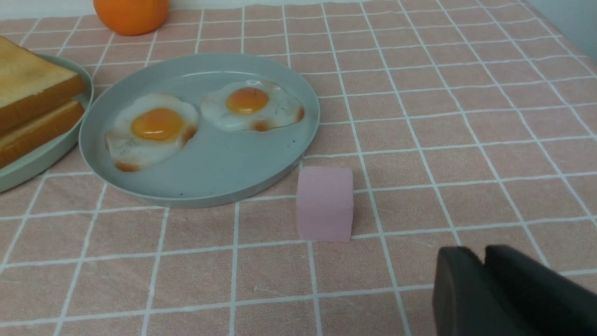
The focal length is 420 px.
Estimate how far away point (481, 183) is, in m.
0.307
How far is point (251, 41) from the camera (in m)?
0.459
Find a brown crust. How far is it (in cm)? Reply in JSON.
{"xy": [19, 112], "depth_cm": 31.7}
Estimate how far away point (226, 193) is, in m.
0.282
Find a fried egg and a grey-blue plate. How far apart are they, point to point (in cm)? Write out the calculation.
Fried egg: pixel (156, 124), depth: about 34.3 cm
Grey-blue plate: pixel (229, 164), depth: about 31.8 cm
Offset across the image: about 7.1 cm
Depth offset = 34.3 - 31.8 = 2.5 cm
Straight-line distance = sqrt(offset across the image^2 + depth offset^2) = sqrt(7.1^2 + 2.5^2) = 7.5 cm
